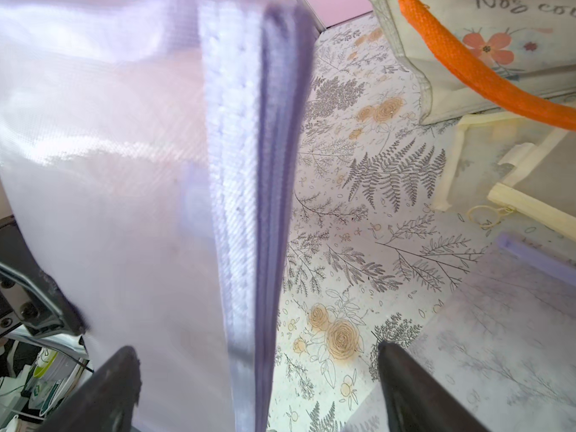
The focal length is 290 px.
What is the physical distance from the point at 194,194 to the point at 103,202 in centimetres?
3.4

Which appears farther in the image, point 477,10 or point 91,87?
point 477,10

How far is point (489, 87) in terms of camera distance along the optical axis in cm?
21.8

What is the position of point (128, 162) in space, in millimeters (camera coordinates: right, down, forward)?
(-40, -12, 67)

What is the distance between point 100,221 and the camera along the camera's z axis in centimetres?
8.3

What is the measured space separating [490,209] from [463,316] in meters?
0.100

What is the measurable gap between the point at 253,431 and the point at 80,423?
7.1 centimetres

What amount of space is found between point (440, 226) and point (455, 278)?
2.10 inches

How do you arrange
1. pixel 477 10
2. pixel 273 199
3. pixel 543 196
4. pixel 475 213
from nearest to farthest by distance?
pixel 273 199, pixel 477 10, pixel 543 196, pixel 475 213

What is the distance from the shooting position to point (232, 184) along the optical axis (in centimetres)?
5.8

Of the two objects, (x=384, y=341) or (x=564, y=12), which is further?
(x=384, y=341)

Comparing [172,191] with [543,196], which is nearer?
[172,191]

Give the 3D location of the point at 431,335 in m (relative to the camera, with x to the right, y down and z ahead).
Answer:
(0.125, 0.098, 0.276)

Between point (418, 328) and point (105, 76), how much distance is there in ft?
1.001

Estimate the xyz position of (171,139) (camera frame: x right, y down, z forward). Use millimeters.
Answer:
(-26, -16, 59)

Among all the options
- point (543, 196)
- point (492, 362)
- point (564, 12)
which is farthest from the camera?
point (543, 196)

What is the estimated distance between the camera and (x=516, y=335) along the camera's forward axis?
0.794 ft

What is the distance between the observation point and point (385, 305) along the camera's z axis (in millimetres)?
315

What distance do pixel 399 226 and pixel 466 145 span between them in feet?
0.362

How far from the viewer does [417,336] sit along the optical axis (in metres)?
0.284

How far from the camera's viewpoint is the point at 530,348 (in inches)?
9.20

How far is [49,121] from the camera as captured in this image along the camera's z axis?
0.070 metres

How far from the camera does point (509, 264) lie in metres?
0.266
